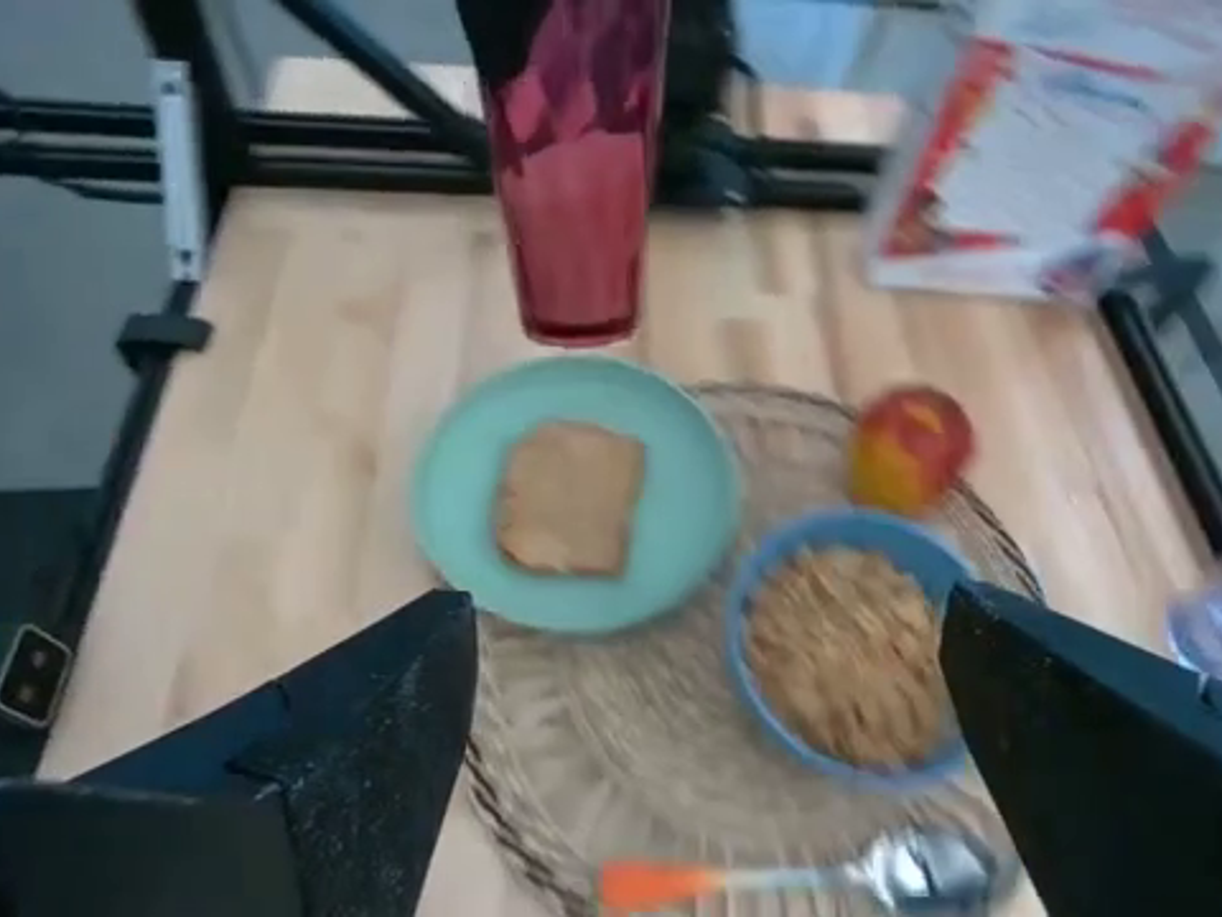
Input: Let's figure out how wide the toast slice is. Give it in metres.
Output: Something like 0.084m.
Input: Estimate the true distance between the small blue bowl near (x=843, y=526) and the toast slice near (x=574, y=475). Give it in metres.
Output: Just about 0.169m.
